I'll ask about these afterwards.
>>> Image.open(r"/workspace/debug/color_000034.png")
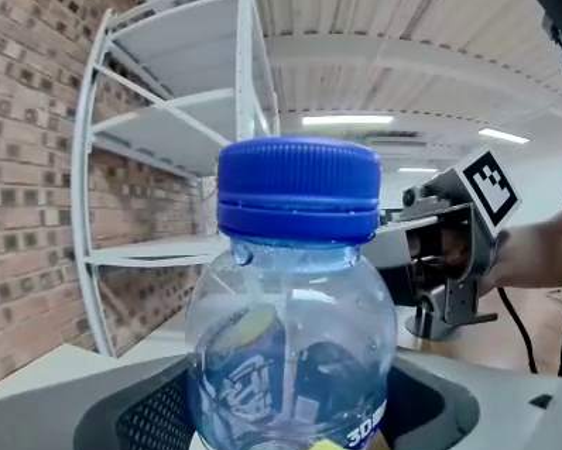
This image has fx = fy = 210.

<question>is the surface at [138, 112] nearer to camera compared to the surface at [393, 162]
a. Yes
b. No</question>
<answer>a. Yes</answer>
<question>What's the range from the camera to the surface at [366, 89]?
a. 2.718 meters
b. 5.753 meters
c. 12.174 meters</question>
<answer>a. 2.718 meters</answer>
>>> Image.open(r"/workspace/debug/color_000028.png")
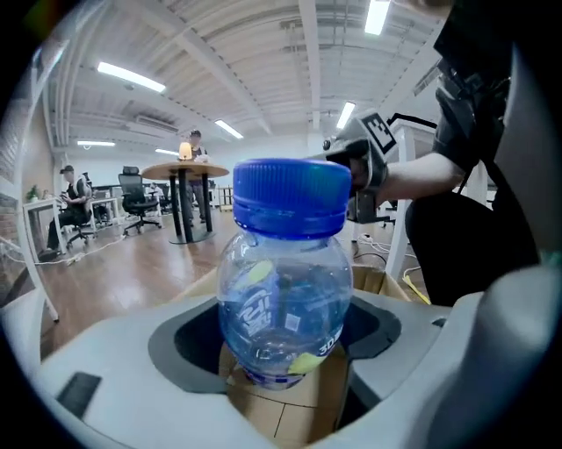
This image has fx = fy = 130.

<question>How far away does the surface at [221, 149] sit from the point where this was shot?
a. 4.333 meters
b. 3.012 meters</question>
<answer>a. 4.333 meters</answer>
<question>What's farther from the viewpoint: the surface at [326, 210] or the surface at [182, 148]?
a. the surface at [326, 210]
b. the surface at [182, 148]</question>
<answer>b. the surface at [182, 148]</answer>
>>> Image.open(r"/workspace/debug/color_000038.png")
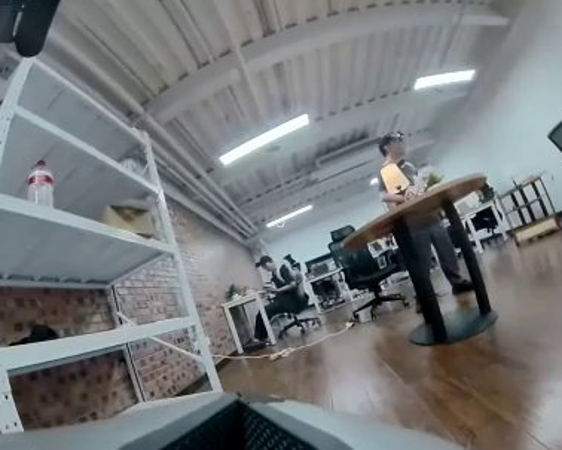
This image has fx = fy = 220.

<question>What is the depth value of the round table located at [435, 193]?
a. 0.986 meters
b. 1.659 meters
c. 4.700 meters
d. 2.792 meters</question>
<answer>a. 0.986 meters</answer>
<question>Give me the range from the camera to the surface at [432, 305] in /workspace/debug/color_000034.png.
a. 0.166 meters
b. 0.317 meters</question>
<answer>a. 0.166 meters</answer>
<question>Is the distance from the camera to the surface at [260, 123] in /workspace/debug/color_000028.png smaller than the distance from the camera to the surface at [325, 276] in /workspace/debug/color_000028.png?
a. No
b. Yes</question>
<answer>a. No</answer>
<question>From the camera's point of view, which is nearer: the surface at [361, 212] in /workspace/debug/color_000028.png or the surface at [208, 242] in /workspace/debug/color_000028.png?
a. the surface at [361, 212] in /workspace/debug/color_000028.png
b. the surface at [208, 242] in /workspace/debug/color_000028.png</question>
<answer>a. the surface at [361, 212] in /workspace/debug/color_000028.png</answer>
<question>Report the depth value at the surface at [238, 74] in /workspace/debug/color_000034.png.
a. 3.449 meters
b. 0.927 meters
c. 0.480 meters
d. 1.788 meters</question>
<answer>c. 0.480 meters</answer>
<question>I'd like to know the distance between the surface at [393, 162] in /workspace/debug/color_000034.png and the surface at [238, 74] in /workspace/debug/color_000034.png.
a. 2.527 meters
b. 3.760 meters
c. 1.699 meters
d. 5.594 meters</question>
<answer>d. 5.594 meters</answer>
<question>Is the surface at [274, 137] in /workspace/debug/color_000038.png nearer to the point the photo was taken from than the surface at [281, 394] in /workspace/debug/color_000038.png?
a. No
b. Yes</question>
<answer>a. No</answer>
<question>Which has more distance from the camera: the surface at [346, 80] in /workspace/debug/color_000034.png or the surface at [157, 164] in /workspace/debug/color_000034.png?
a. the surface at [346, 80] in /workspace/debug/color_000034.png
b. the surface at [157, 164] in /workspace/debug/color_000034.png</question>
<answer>a. the surface at [346, 80] in /workspace/debug/color_000034.png</answer>
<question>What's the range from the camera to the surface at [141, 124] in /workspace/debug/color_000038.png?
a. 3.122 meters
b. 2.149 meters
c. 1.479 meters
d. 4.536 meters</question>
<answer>b. 2.149 meters</answer>
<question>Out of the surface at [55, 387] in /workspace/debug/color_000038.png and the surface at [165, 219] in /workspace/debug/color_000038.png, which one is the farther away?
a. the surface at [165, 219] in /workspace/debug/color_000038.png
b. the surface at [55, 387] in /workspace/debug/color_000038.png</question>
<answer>a. the surface at [165, 219] in /workspace/debug/color_000038.png</answer>
